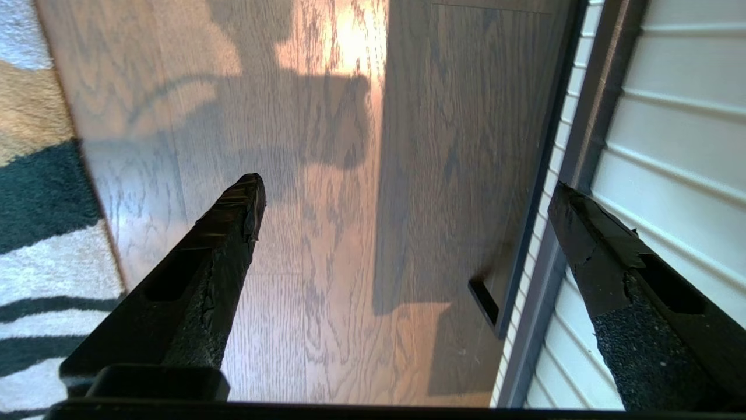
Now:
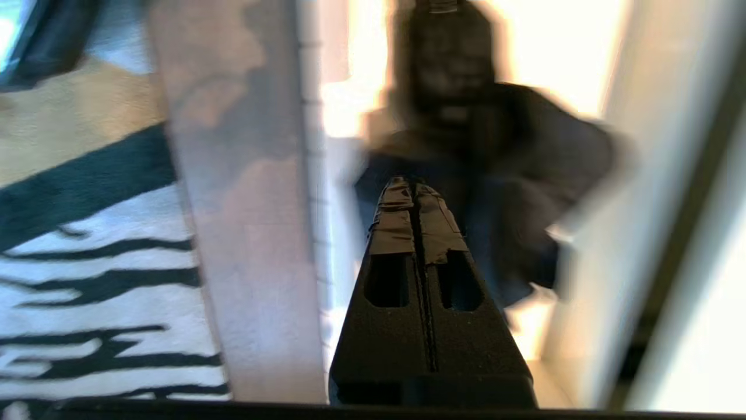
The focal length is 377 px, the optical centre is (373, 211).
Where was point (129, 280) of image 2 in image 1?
[31, 349]
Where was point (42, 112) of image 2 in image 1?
out of view
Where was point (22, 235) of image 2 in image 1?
out of view
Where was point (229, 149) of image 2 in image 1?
[170, 179]
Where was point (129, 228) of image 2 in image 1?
[28, 284]
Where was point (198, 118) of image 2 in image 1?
[124, 137]
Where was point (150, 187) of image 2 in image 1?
[56, 230]
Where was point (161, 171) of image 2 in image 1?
[72, 208]
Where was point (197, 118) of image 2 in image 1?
[123, 138]
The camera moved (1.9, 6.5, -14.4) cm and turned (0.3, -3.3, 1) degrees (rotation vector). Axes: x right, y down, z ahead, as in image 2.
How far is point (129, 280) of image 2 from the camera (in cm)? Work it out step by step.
In image 1: (31, 349)
Lens distortion: small
With the camera's turn undone = (31, 349) rotated by (-0.3, 3.3, -1) degrees = (70, 350)
Shift in y = 350 − 280 = 70 px
Pixels from centre = 350 − 211 = 139 px
Depth = (focal length × move down − pixels from centre × move ahead) ÷ shift = (377 × 6.5 − 139 × (-14.4)) ÷ 70 = (2450.5 − (-2001.6)) ÷ 70 = 4452.1 ÷ 70 = 63.6 cm
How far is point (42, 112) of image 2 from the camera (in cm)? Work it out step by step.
In image 1: out of view, so can't triangulate
Estimated depth ≈ 51.4 cm
